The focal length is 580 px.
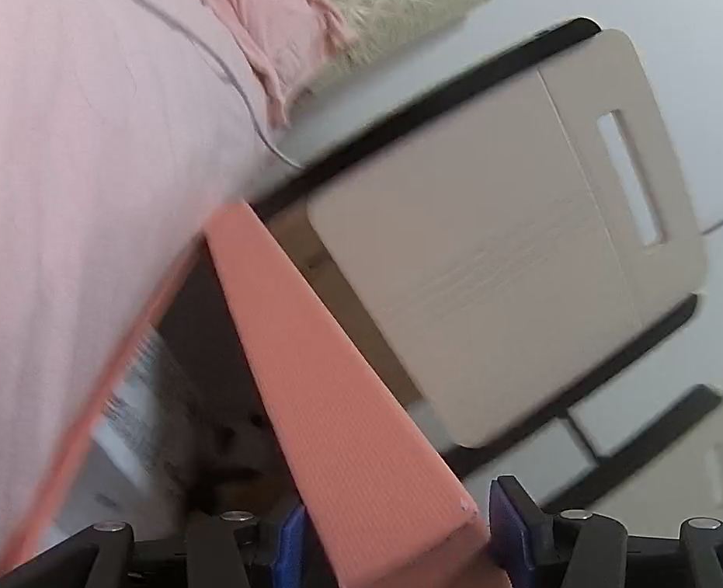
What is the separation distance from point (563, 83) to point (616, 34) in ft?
0.251

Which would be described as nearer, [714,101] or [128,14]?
[128,14]

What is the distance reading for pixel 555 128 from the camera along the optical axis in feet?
1.521

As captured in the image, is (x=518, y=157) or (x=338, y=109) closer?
(x=518, y=157)

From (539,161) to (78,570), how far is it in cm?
46.3

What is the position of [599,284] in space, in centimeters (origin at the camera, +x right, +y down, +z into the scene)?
(22.2, -1.2, 51.4)

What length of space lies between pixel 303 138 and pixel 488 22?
48.8 cm

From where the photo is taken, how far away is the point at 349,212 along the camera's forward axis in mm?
451

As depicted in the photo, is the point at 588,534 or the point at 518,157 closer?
the point at 588,534

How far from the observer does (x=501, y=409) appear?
0.531m

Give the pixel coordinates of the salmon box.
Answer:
(325, 390)

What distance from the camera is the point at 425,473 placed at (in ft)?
0.429

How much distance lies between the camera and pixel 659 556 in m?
0.084

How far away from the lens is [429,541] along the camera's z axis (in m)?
0.116

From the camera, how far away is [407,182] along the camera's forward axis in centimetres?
45.3

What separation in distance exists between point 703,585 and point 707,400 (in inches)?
24.68

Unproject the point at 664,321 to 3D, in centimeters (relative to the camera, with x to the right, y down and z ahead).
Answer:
(31.1, 2.3, 54.3)

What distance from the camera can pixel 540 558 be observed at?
95 mm
